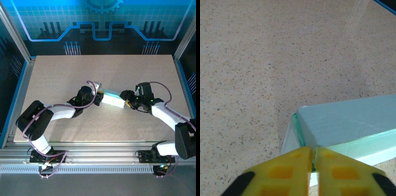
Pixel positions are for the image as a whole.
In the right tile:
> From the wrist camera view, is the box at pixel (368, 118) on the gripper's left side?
No.
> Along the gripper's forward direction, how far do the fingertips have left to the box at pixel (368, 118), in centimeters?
About 2.4 cm, forward only.
